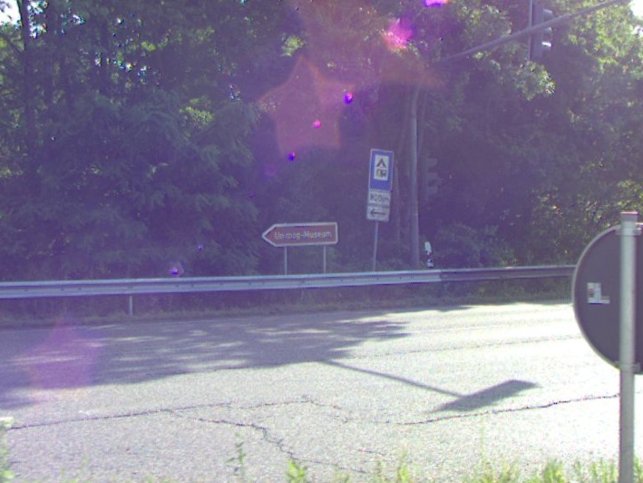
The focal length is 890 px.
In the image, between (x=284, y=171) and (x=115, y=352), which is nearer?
(x=115, y=352)

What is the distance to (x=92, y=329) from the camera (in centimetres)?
1302

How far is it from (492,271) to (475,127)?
737cm

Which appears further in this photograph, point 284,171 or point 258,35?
point 284,171

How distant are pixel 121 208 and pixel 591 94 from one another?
65.1ft

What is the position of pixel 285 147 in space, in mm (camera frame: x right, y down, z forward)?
(-960, -2272, 22474)

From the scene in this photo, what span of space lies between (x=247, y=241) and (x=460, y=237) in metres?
8.20

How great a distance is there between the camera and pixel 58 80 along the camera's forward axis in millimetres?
22224

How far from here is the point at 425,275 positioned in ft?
69.4

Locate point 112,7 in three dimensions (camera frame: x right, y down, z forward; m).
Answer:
(-4.42, -4.73, 18.35)

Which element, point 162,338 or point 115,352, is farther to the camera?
point 162,338

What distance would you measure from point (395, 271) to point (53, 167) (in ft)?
26.6

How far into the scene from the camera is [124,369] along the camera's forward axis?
29.6ft

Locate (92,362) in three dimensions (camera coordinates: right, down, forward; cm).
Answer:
(-252, 128, 961)

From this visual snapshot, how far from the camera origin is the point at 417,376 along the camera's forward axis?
876 cm

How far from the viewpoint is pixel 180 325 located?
13.6 metres

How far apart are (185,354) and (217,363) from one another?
102cm

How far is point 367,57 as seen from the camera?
21.5 meters

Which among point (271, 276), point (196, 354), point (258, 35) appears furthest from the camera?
point (258, 35)

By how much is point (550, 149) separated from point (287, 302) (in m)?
13.4

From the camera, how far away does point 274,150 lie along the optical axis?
2291 centimetres

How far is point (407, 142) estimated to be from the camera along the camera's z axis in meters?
23.2

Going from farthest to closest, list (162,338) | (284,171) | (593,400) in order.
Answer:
(284,171) > (162,338) > (593,400)
